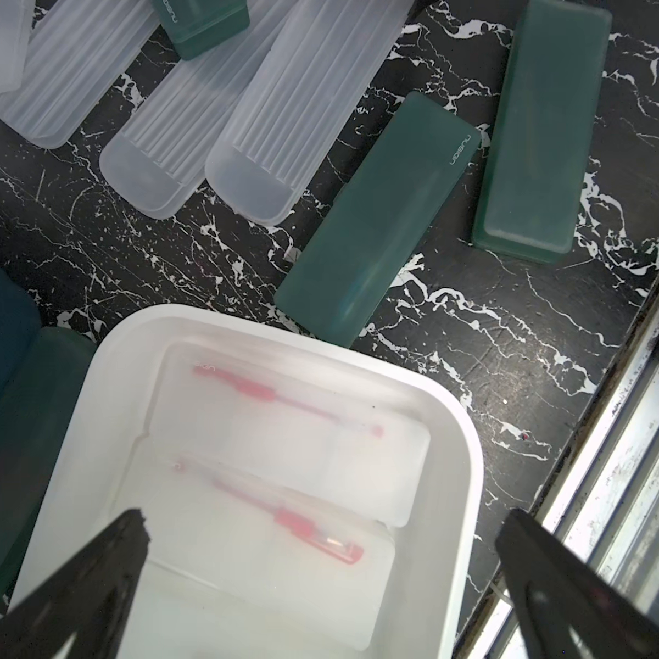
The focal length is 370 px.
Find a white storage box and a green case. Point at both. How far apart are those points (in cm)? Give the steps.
White storage box: at (189, 621), depth ~ 26.0 cm
Green case: at (335, 284), depth ~ 27.7 cm
Offset in the image plane ~ 24.7 cm
Depth offset = 27.7 - 26.0 = 1.7 cm
Total distance = sqrt(offset in the image plane**2 + depth offset**2) = sqrt(24.7**2 + 1.7**2) = 24.8 cm
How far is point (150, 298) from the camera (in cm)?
30.8
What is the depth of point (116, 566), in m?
0.081
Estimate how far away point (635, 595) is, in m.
0.263
